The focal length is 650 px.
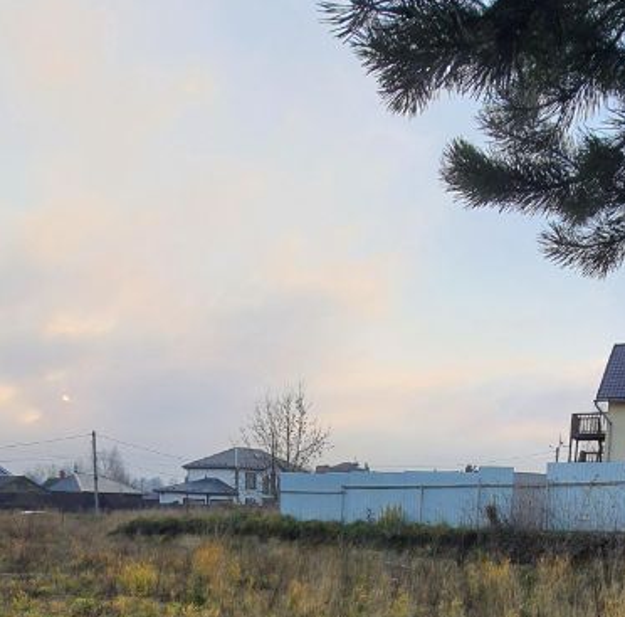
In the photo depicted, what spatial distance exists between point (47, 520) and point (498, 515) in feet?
37.6

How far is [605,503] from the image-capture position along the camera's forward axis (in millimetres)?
9813

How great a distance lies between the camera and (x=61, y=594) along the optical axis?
7.71 m

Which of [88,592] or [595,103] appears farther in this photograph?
[88,592]

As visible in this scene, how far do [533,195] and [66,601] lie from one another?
22.2 feet

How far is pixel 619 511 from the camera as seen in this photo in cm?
959

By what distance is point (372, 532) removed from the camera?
12609 mm

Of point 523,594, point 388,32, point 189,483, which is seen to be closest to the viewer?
point 388,32

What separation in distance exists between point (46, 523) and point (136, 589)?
29.5ft

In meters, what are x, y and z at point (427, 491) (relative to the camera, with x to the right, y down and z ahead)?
(2.45, 3.87, 13.11)

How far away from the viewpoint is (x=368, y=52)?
2.30 metres

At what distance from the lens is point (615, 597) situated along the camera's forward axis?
5.31 meters

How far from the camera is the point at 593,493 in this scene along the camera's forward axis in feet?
32.9

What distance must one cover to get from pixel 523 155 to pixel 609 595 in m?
4.65

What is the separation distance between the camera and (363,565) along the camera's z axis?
30.1 ft

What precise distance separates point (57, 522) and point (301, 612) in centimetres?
1283

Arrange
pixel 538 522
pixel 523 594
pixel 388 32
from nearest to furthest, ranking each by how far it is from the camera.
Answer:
pixel 388 32 → pixel 523 594 → pixel 538 522

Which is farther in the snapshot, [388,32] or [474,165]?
[474,165]

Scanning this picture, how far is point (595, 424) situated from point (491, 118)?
820 inches

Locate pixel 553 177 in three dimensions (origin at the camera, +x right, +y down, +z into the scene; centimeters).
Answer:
(108, -58, 281)

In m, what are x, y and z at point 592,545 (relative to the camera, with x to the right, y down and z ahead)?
(4.23, 3.59, 8.99)

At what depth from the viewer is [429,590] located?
721cm

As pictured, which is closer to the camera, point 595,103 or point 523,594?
point 595,103
